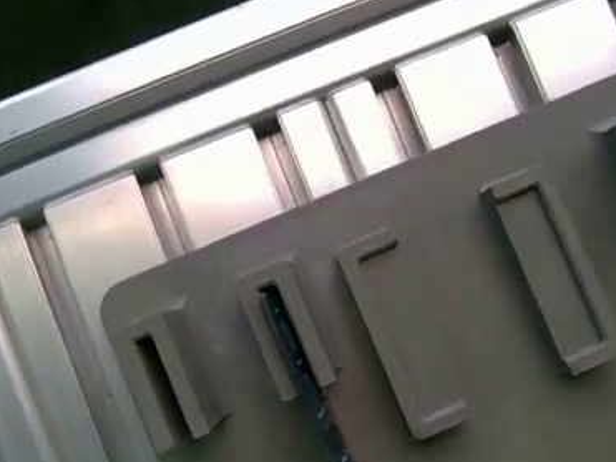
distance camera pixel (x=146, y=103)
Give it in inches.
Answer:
8.3 in.
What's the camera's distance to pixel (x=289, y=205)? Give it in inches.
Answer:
8.3 in.
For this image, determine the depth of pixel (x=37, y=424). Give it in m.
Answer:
0.201 m.
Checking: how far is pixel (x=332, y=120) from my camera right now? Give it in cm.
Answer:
21.0 cm.
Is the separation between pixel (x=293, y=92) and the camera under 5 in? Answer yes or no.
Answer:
No.
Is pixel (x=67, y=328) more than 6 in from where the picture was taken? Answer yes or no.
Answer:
Yes.
